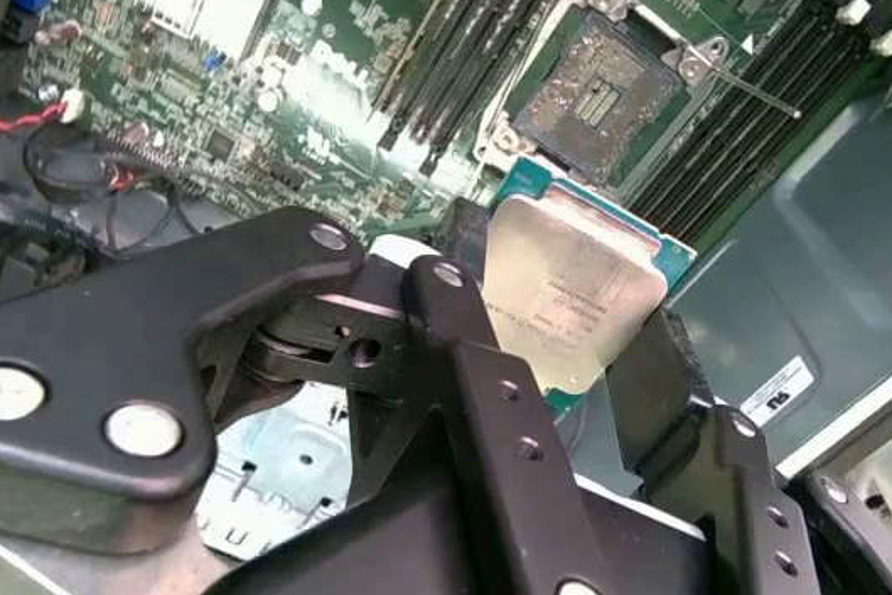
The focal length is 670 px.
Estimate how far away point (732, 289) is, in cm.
30.2
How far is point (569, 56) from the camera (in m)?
0.281
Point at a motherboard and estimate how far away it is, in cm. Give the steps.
Location: (363, 80)
Edge pixels: (24, 92), (857, 92)
Apparent size = 857 - 24 = 833 px
Physical size: about 36.7 cm
Distance from the camera = focal length * physical size / apparent size = 670 * 36.7 / 833 = 29.5 cm
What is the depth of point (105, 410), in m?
0.060
